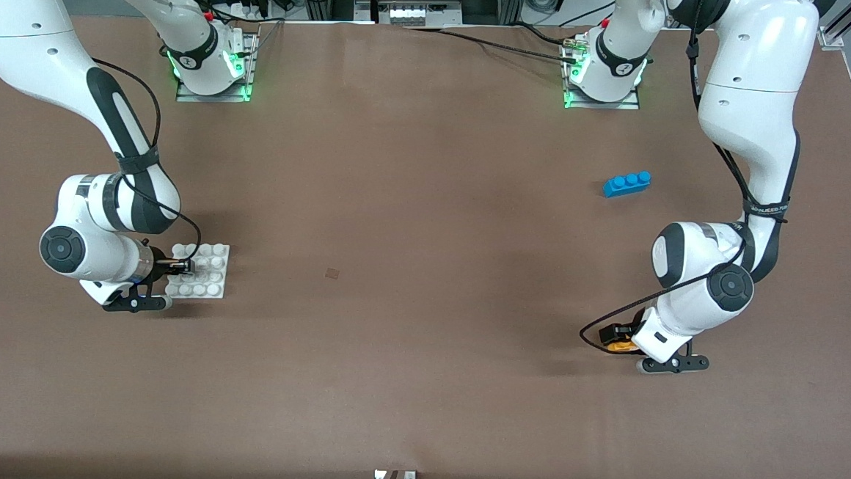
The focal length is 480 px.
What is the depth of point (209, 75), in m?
1.221
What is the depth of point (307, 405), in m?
1.016
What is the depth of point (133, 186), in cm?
74.4
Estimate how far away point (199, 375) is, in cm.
103.5
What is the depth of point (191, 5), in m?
1.069
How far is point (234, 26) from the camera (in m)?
1.324
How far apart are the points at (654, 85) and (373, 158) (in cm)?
77.4
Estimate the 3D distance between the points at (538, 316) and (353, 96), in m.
0.732
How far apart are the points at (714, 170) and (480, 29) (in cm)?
71.4
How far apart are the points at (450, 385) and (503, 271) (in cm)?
28.8
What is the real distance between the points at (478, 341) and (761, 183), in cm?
58.3
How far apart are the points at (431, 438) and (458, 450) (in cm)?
6.0
